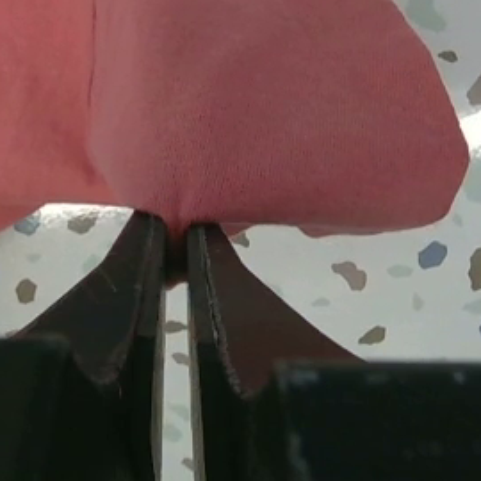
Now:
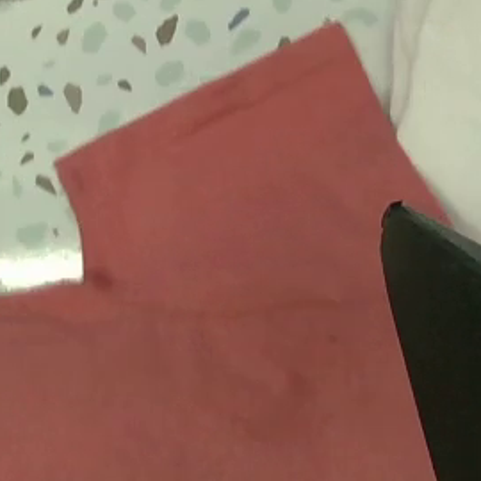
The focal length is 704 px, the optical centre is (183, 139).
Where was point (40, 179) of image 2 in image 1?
out of view
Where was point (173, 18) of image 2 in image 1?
out of view
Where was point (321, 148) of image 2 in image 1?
out of view
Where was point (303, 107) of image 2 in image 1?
out of view
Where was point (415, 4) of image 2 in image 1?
out of view
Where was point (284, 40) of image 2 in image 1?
out of view
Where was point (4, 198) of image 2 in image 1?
out of view
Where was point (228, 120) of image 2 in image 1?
out of view
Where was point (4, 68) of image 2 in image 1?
out of view
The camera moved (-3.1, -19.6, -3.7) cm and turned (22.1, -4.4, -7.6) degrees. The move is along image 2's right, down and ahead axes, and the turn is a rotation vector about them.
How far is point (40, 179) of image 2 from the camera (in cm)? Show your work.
Same point in image 1: out of view, so can't triangulate
Depth by eye ≈ 45.4 cm
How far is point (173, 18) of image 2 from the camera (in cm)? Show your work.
Same point in image 1: out of view, so can't triangulate
Depth by eye ≈ 44.4 cm
